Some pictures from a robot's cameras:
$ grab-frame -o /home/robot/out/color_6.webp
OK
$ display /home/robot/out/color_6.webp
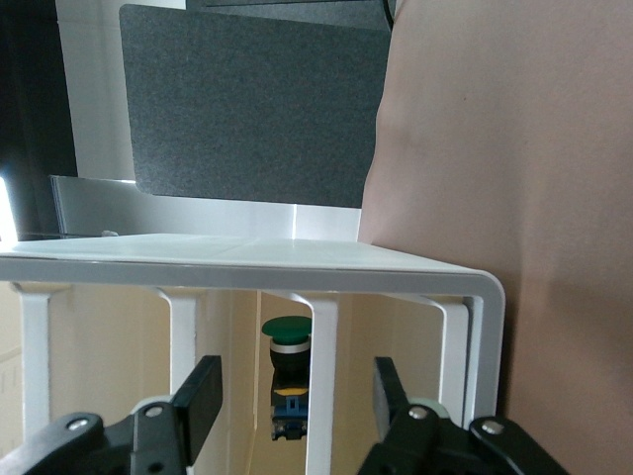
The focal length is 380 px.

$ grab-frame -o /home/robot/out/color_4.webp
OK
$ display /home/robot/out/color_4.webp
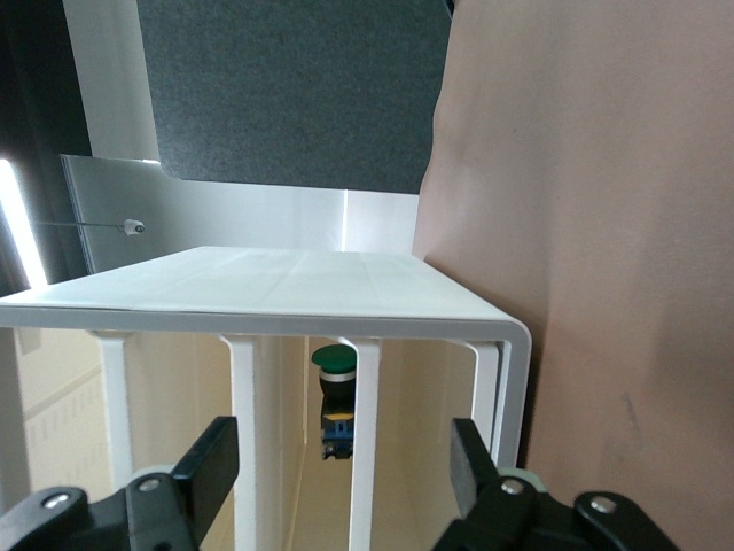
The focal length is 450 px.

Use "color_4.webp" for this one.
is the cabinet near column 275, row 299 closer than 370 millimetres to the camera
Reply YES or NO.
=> YES
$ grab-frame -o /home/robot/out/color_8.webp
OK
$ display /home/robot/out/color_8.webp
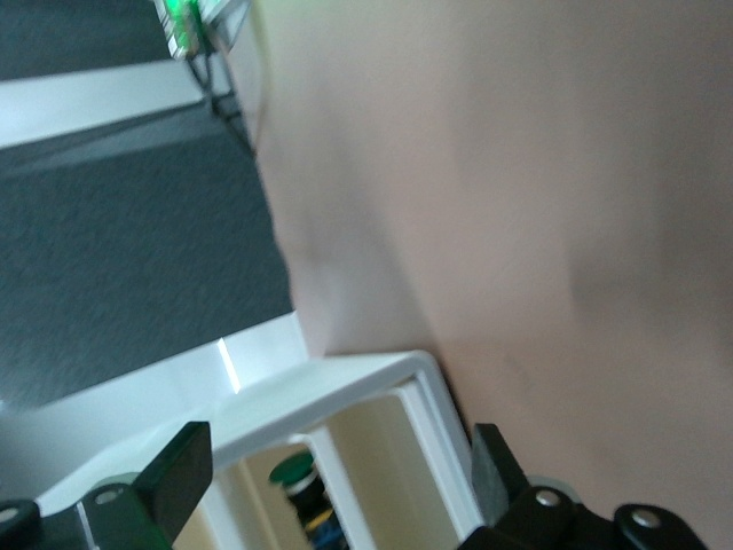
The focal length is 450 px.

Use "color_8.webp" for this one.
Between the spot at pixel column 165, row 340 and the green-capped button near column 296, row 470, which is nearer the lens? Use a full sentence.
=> Weighing the green-capped button near column 296, row 470 against the spot at pixel column 165, row 340 for camera distance, the nearer is the green-capped button near column 296, row 470.
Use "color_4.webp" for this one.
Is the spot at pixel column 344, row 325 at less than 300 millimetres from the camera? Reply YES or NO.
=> YES
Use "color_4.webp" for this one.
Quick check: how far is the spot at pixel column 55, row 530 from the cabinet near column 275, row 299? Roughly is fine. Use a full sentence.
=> As the crow flies, the spot at pixel column 55, row 530 to the cabinet near column 275, row 299 is 172 millimetres.
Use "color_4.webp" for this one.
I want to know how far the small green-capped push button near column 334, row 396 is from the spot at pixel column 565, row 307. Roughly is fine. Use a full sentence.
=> The spot at pixel column 565, row 307 lies at a distance from the small green-capped push button near column 334, row 396 of about 172 millimetres.
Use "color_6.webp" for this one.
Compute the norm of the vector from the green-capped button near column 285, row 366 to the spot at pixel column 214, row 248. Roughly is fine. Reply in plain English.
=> Straight-line distance, the green-capped button near column 285, row 366 to the spot at pixel column 214, row 248: 91 millimetres.
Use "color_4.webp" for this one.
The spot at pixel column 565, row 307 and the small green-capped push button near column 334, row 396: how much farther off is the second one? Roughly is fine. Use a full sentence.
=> The camera's distance to the small green-capped push button near column 334, row 396 is greater than its distance to the spot at pixel column 565, row 307 by 101 millimetres.
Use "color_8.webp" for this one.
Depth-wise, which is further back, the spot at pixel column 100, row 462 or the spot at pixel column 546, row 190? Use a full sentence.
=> In terms of distance to the camera, between the spot at pixel column 100, row 462 and the spot at pixel column 546, row 190 the larger belongs to the spot at pixel column 100, row 462.
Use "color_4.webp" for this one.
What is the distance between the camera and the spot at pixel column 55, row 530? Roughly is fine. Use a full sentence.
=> The picture puts the spot at pixel column 55, row 530 at a depth of 94 millimetres.
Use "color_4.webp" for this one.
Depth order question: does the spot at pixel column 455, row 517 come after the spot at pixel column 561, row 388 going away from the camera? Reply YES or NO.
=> YES
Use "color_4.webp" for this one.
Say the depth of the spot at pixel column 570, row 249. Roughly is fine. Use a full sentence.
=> The distance between the lens and the spot at pixel column 570, row 249 is 216 millimetres.
